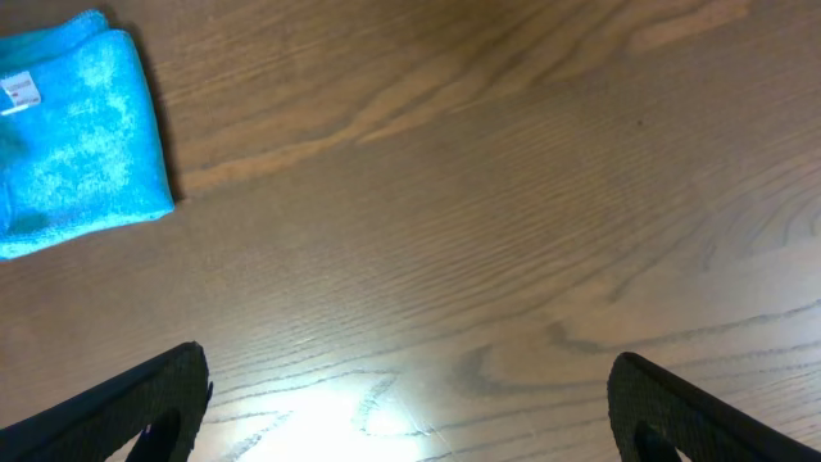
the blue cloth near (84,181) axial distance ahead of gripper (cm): 22.3
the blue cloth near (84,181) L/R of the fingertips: left
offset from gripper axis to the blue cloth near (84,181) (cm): left by 24.4; down by 2.5
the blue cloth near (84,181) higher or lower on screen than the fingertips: higher
